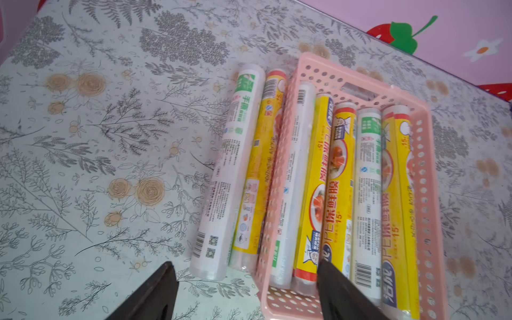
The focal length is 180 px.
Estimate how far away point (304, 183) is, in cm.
27.2
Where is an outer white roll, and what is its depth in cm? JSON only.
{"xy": [214, 240], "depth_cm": 21.9}
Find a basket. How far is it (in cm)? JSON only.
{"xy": [349, 86], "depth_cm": 31.4}
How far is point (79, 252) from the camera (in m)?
0.23
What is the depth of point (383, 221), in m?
0.28
